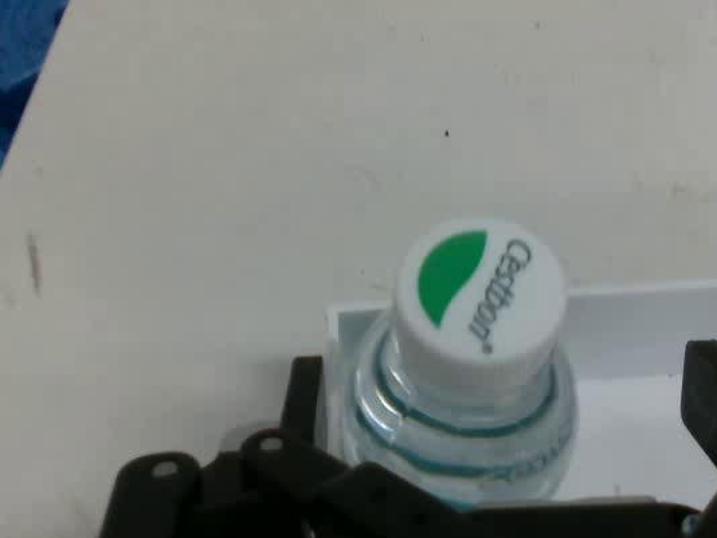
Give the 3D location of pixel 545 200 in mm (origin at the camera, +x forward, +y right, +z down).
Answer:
(389, 90, -33)

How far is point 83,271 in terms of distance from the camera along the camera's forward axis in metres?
0.381

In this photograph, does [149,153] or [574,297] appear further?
[149,153]

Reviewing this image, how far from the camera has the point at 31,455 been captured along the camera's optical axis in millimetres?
335

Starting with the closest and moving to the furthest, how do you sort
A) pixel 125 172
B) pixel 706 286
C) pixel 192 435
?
pixel 706 286
pixel 192 435
pixel 125 172

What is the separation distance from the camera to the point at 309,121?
0.422 m

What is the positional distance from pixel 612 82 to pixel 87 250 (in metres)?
0.277

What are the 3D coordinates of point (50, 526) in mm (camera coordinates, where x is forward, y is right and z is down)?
(320, -120, 101)

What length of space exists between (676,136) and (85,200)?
0.961ft

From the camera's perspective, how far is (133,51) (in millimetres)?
457

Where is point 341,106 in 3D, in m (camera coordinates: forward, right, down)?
(0.426, -0.009, -0.085)

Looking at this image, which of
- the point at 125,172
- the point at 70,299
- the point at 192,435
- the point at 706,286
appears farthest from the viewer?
the point at 125,172

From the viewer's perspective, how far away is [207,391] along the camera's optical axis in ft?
1.137

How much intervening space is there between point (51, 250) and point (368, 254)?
150mm

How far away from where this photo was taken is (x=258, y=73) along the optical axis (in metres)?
0.442

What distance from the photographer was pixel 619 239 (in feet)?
1.231

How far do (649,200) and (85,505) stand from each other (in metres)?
0.282

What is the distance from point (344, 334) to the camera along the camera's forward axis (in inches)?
10.89

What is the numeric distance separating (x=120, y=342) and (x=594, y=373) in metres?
0.204

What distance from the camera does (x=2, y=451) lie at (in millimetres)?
337

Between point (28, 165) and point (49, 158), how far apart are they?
0.010 m

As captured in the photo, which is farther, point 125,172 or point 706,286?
point 125,172

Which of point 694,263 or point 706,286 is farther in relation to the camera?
point 694,263
